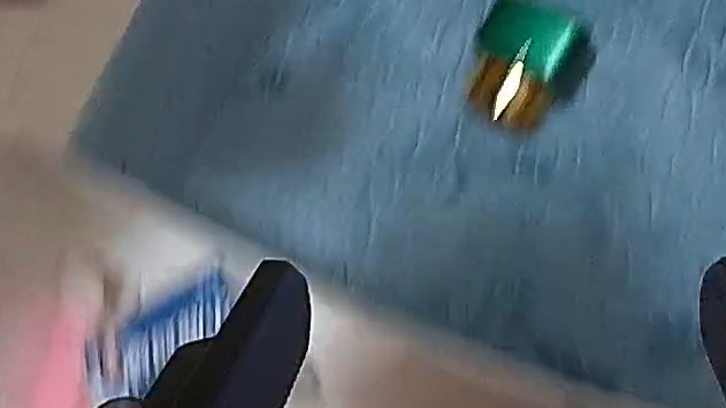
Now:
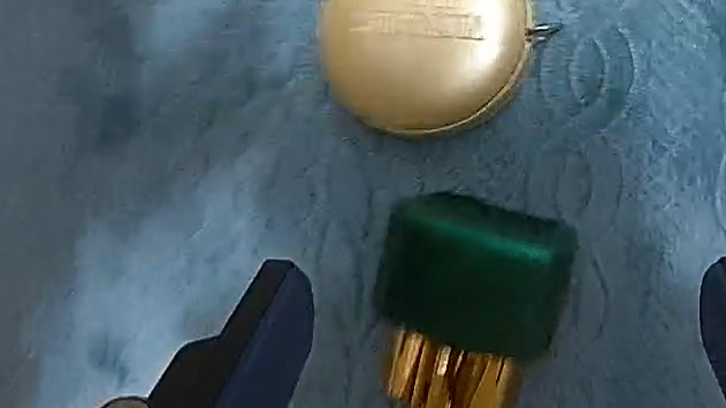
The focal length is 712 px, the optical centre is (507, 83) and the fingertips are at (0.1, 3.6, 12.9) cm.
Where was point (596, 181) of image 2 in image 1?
[617, 29]
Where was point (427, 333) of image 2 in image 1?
[500, 58]
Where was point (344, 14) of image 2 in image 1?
out of view
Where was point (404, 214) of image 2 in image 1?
out of view
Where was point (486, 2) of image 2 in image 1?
out of view
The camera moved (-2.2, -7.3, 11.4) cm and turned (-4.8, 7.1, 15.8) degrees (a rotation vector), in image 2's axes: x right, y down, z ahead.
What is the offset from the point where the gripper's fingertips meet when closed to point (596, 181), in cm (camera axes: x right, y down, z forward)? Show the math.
In image 1: (617, 29)
Lens distortion: small
Without the rotation = (617, 29) rotated by (4.8, -7.1, -15.8) degrees = (503, -46)
Parallax in y = -46 - 181 = -227 px
Pixels from centre = -46 - 83 = -129 px
Depth = (focal length × move down - pixels from centre × move ahead) / parallax = (712 × (-7.3) - (-129) × 11.4) / (-227) = (-5197.6 - (-1470.6)) / (-227) = -3727 / (-227) = 16.4 cm
Right of the camera = (x - centre x) × depth / focal length = (596 - 507) × 16.4 / 712 = 2.0 cm
Down from the camera = (y - centre y) × depth / focal length = (181 - 83) × 16.4 / 712 = 2.3 cm
From the fingertips = (right, down, depth) - fingertips = (2.0, 2.3, 16.4) - (0.1, 3.6, 12.9) = (1.9, -1.3, 3.5) cm
Would closing now pinch that exact spot? no
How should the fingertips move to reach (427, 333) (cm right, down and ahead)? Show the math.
In image 1: (500, 58)
Lens distortion: small
Without the rotation = (500, 58) rotated by (4.8, -7.1, -15.8) degrees = (397, 13)
Parallax in y = 13 - 333 = -320 px
Pixels from centre = 13 - 83 = -70 px
Depth = (focal length × move down - pixels from centre × move ahead) / parallax = (712 × (-7.3) - (-70) × 11.4) / (-320) = (-5197.6 - (-798)) / (-320) = -4399.6 / (-320) = 13.7 cm
Right of the camera ≈ -1.6 cm
Down from the camera ≈ 5.1 cm
From the fingertips = (right, down, depth) - fingertips = (-1.6, 5.1, 13.7) - (0.1, 3.6, 12.9) = (-1.7, 1.5, 0.8) cm
Would closing now pinch that exact spot? maybe
